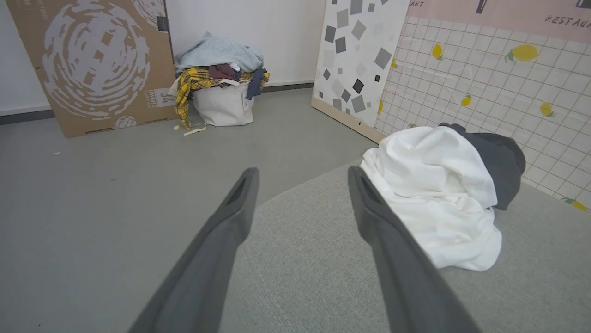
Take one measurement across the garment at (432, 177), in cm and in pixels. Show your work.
True size ≈ 20.2 cm
Opposite edges: (398, 131), (494, 262)
Apparent size = √((494 - 398)² + (262 - 131)²) = 162 px
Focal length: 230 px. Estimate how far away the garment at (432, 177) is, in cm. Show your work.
Distance from the camera = focal length · true size / apparent size = 230 · 20.2 / 162 = 28.7 cm
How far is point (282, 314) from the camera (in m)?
0.209
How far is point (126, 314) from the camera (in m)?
0.525
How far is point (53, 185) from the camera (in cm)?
85.6
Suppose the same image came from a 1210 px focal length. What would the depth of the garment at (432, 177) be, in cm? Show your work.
Distance from the camera = focal length · true size / apparent size = 1210 · 20.2 / 162 = 150.9 cm
